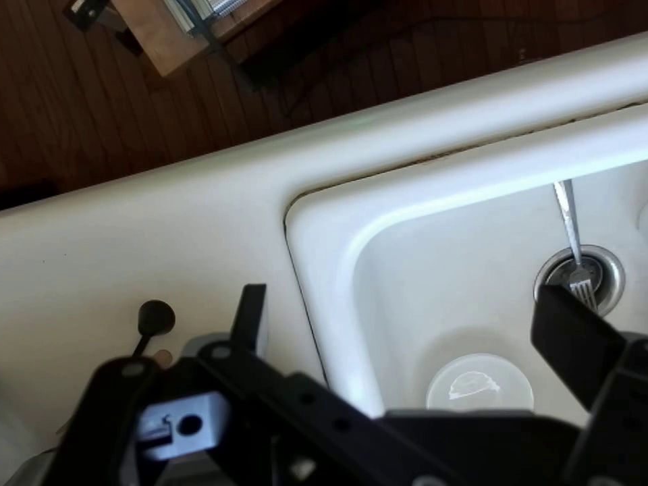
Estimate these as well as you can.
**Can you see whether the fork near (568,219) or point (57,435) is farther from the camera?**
The fork near (568,219).

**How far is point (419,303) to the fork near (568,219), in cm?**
About 21.1 centimetres.

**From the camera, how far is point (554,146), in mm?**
About 394 millimetres.

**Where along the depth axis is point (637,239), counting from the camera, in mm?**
About 635 millimetres.

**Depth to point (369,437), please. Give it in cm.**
About 8.1 centimetres.

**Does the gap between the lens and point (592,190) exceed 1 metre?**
No.

